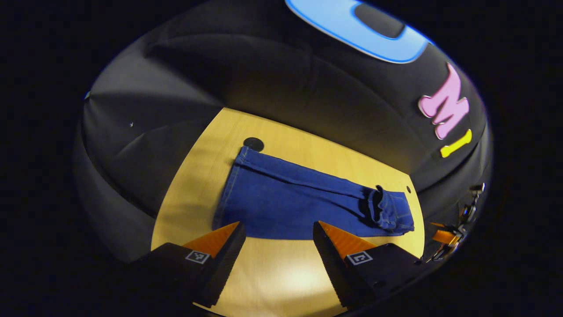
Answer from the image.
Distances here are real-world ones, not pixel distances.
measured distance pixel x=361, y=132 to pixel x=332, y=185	9.1 in
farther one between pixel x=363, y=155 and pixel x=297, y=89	pixel x=363, y=155
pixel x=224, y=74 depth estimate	10.2 in
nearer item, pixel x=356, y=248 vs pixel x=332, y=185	pixel x=356, y=248
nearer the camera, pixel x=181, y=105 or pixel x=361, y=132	pixel x=181, y=105
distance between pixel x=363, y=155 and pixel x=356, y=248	22.1 in
